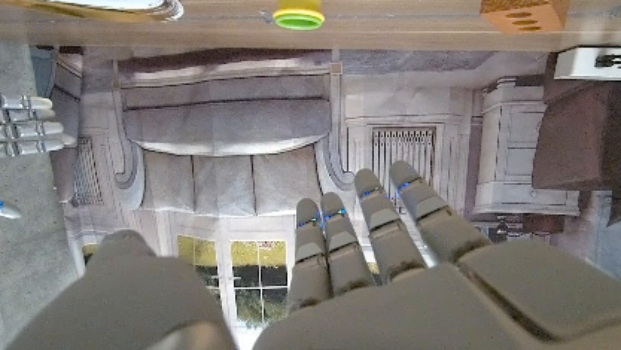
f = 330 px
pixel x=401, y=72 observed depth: 0.741 m
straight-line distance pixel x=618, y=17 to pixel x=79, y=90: 1.149 m
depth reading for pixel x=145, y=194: 0.939 m
